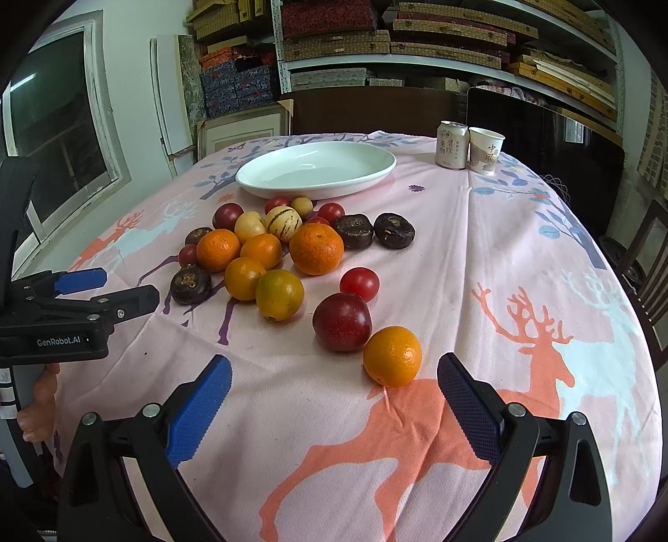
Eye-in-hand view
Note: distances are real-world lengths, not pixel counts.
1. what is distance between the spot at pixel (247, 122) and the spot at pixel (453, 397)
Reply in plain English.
That's roughly 150.5 cm.
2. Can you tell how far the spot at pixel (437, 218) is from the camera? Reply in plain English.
Roughly 29.0 cm.
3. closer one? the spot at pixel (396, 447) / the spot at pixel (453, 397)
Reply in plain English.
That's the spot at pixel (453, 397).
